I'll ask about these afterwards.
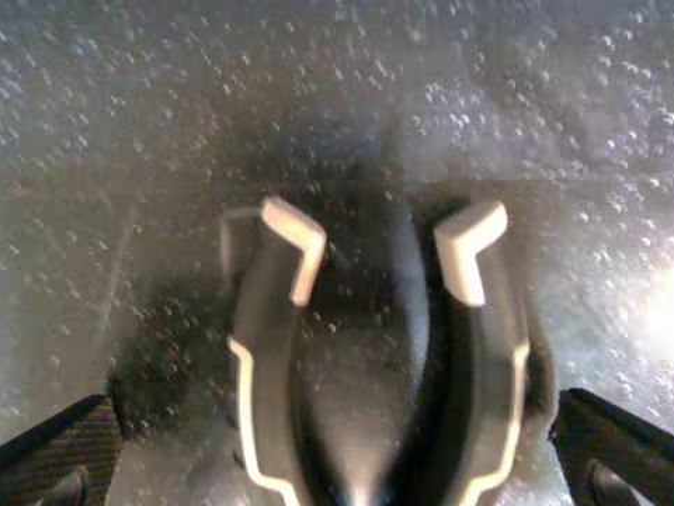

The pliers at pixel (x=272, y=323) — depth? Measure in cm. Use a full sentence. Looking through the camera, the pliers at pixel (x=272, y=323) are about 8.0 centimetres away.
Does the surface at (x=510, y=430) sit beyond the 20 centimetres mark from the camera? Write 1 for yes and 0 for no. 0
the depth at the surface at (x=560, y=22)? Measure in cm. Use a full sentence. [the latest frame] Relative to the camera, the surface at (x=560, y=22) sits at a depth of 8.7 centimetres.
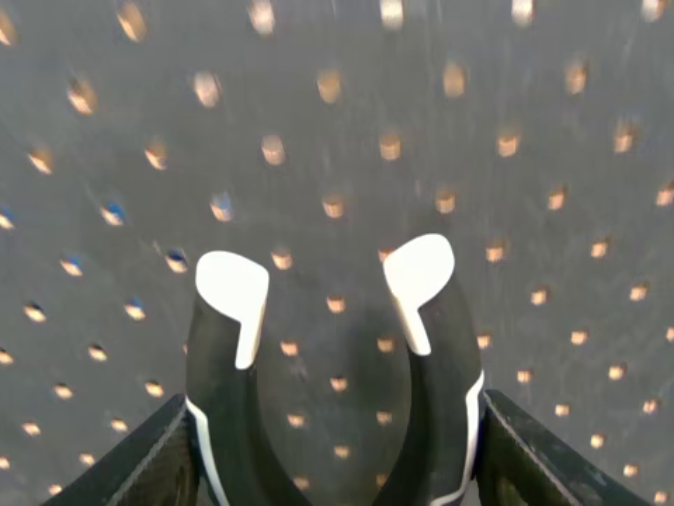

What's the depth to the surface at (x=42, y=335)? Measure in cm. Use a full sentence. Relative to the camera, the surface at (x=42, y=335) sits at a depth of 11.6 centimetres.
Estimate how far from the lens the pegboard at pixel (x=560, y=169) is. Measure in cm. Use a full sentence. The pegboard at pixel (x=560, y=169) sits 10.4 centimetres from the camera.
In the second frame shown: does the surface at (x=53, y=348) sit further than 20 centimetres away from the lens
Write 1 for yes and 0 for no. 0
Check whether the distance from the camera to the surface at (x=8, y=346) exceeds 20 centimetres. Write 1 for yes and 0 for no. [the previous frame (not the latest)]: 0
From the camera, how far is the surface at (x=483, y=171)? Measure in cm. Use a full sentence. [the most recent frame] From where the picture was taken, the surface at (x=483, y=171) is about 10.3 centimetres away.
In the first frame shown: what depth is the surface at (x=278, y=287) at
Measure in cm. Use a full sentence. The distance between the camera and the surface at (x=278, y=287) comes out to 7.9 centimetres.
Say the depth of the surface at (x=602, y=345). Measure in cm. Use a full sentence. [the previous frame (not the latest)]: The photo places the surface at (x=602, y=345) at a depth of 10.0 centimetres.
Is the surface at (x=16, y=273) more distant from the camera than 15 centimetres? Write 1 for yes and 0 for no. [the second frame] 0
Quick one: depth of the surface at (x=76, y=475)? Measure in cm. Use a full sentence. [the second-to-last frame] The estimated depth of the surface at (x=76, y=475) from the camera is 8.6 centimetres.
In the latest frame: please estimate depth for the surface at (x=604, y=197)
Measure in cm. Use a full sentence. The scene depth at the surface at (x=604, y=197) is 10.7 centimetres.
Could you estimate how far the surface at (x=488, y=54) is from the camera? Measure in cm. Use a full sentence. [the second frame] The photo places the surface at (x=488, y=54) at a depth of 9.3 centimetres.
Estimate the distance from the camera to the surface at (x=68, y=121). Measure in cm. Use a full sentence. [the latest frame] The estimated depth of the surface at (x=68, y=121) from the camera is 9.5 centimetres.
